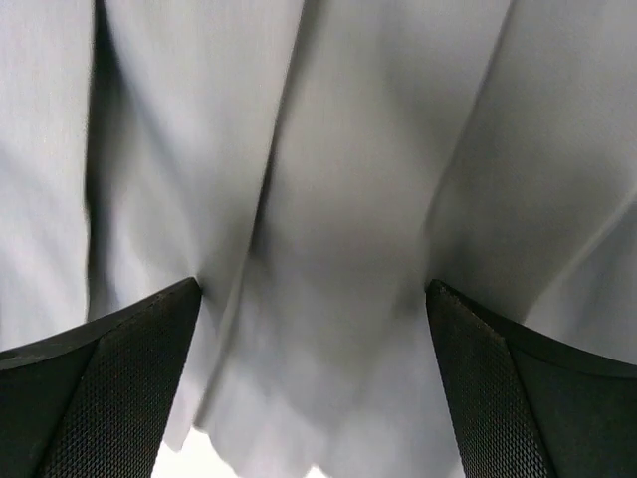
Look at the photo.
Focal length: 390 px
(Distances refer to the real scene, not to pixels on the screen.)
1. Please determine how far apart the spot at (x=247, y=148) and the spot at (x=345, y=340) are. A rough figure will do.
8 cm
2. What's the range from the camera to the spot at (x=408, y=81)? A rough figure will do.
10 cm
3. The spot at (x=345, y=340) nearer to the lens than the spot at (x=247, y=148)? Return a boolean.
False
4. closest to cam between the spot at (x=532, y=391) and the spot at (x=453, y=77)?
The spot at (x=532, y=391)
